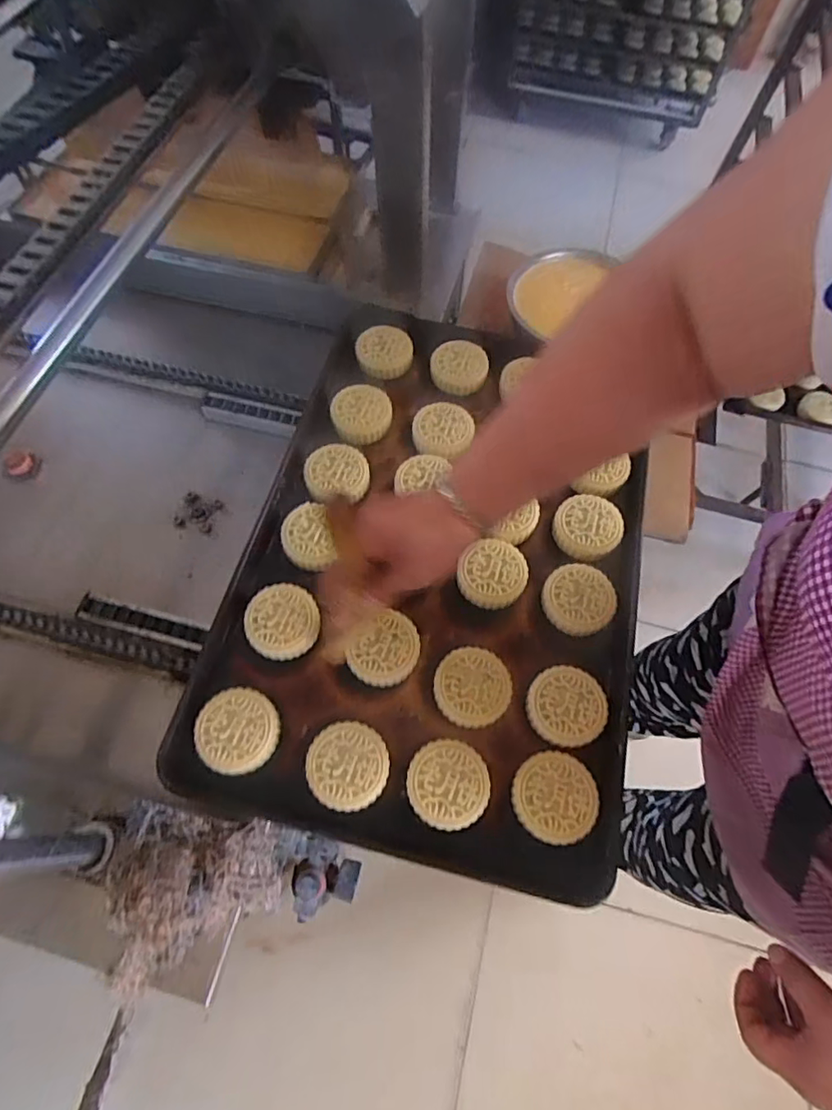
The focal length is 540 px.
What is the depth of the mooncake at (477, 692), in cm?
50.8
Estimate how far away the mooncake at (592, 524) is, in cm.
57.8
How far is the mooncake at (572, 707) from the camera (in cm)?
50.0
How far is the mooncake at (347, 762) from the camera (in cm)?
47.5
